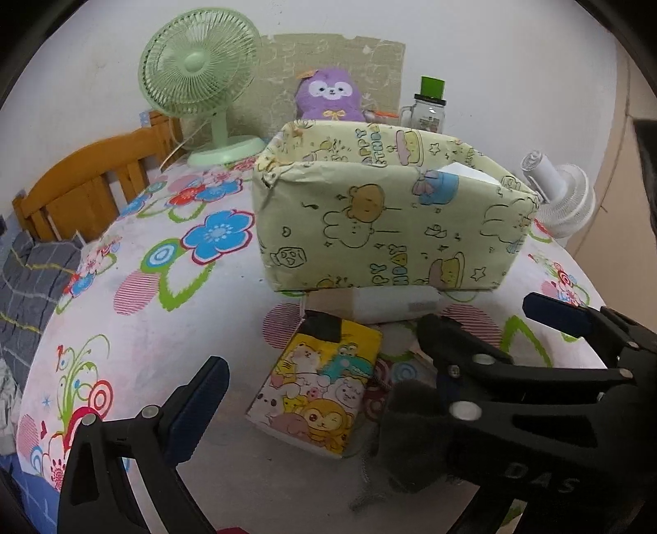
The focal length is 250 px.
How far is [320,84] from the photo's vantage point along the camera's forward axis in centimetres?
40.0

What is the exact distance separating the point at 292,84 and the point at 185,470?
0.67 metres

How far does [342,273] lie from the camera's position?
0.17 meters

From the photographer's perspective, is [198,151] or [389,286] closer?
[389,286]

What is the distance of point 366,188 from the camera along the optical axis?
0.397 feet

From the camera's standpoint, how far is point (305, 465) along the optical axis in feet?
0.35

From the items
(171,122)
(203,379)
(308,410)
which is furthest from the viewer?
(171,122)

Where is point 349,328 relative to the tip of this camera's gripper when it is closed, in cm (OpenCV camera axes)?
(1.0, -1.2, 0.7)

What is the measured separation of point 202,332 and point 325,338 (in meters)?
0.09

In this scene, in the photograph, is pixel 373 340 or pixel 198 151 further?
pixel 198 151

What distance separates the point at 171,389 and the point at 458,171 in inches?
10.76

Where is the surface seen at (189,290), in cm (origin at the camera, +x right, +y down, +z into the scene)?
(-11.7, 0.2, 18.6)

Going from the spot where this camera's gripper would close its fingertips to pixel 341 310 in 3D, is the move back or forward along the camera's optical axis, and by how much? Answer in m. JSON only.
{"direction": "forward", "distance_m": 0.030}

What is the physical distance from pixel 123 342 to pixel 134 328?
0.01m

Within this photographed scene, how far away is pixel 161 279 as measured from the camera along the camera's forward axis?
193mm

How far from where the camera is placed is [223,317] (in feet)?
0.56

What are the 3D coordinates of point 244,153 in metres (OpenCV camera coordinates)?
(-0.168, -0.259, 0.420)

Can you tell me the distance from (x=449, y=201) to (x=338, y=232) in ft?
0.22

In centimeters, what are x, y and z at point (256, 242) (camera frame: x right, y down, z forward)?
(-7.1, -4.3, 23.1)

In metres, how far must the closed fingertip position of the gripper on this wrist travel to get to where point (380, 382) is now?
0.04

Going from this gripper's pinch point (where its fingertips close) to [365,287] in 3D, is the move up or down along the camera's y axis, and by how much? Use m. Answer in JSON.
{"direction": "up", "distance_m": 0.034}

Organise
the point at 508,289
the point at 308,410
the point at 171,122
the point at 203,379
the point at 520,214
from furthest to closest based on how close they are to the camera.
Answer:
the point at 171,122 → the point at 508,289 → the point at 520,214 → the point at 308,410 → the point at 203,379

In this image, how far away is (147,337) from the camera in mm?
152

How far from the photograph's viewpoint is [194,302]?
0.584 feet

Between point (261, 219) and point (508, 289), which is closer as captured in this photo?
point (261, 219)

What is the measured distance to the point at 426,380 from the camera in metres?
0.14

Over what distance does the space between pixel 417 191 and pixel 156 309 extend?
0.21 metres
